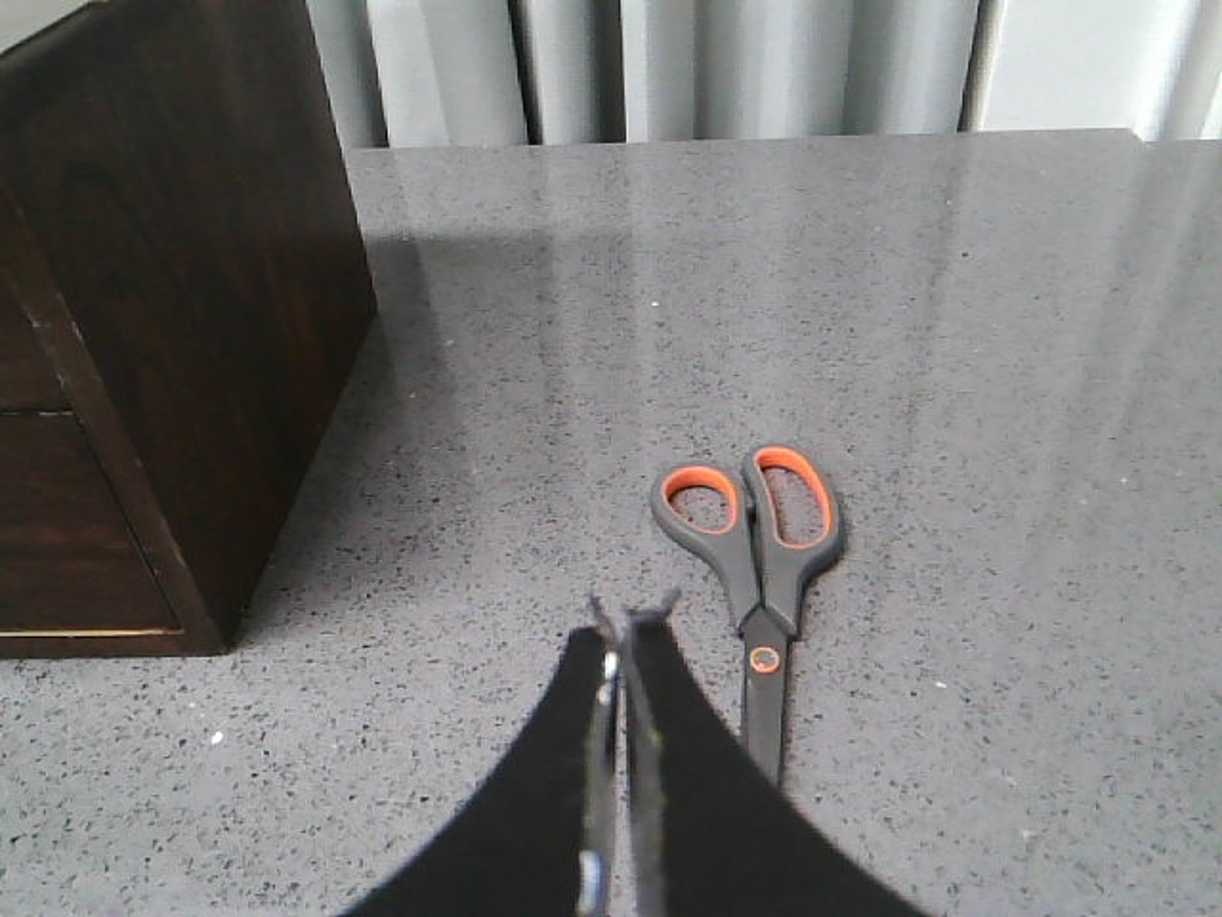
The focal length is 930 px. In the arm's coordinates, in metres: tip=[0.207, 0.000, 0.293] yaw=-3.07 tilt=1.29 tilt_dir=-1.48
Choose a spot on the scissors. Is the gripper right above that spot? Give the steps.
Scissors: pixel (766, 572)
Going straight down, the gripper lands: below the picture
Gap right in the picture: about 0.047 m
Gap up in the picture: about 0.179 m
Picture right, in the arm's axes = (cos(yaw), sin(yaw)) = (cos(-3.07), sin(-3.07)) = (-0.997, -0.072)
Picture up, in the arm's axes = (-sin(yaw), cos(yaw)) = (0.072, -0.997)
Move = gap right * picture right + gap up * picture up = 0.047 * (-0.997, -0.072) + 0.179 * (0.072, -0.997) = (-0.034, -0.182) m
Goal = tip + move = (0.207, 0.000) + (-0.034, -0.182) = (0.173, -0.182) m
Length of the move = sqrt((-0.034)^2 + (-0.182)^2) = 0.185 m
Lined up (within 0.02 m)? 0.185 >= 0.02, so no
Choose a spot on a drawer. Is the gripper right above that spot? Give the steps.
Drawer: pixel (73, 572)
Going straight down, the gripper lands: below the picture
Gap right in the picture: about -0.192 m
Gap up in the picture: about 0.158 m
Picture right, in the arm's axes = (cos(yaw), sin(yaw)) = (cos(-3.07), sin(-3.07)) = (-0.997, -0.072)
Picture up, in the arm's axes = (-sin(yaw), cos(yaw)) = (0.072, -0.997)
Move = gap right * picture right + gap up * picture up = -0.192 * (-0.997, -0.072) + 0.158 * (0.072, -0.997) = (0.203, -0.144) m
Goal = tip + move = (0.207, 0.000) + (0.203, -0.144) = (0.410, -0.144) m
Length of the move = sqrt(0.203^2 + (-0.144)^2) = 0.249 m
Lined up (within 0.02 m)? 0.249 >= 0.02, so no
